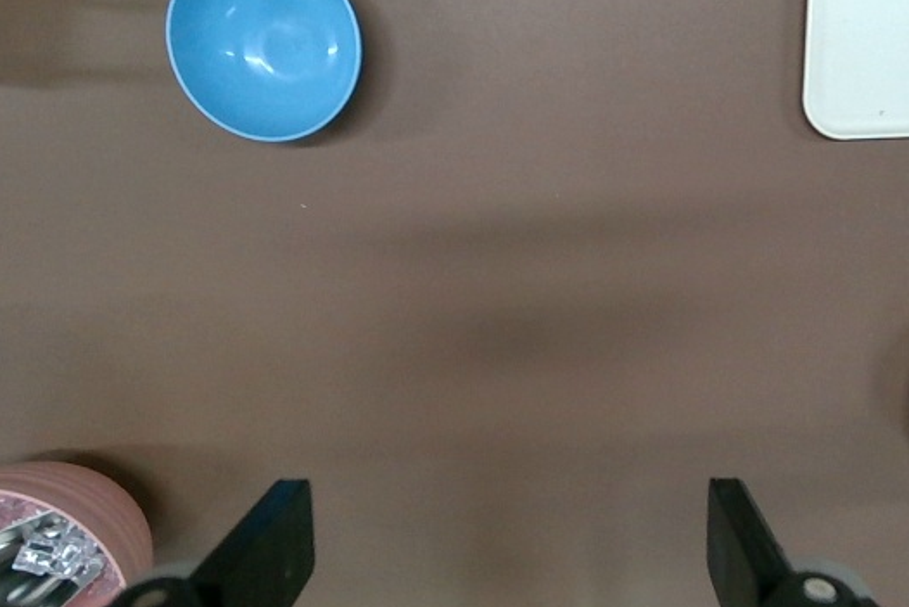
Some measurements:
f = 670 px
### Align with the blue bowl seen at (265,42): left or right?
left

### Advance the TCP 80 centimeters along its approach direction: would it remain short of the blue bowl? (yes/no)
No.

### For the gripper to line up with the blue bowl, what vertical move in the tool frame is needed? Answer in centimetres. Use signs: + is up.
18.0

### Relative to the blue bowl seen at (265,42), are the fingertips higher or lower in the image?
Lower.

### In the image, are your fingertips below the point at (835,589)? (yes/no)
No.

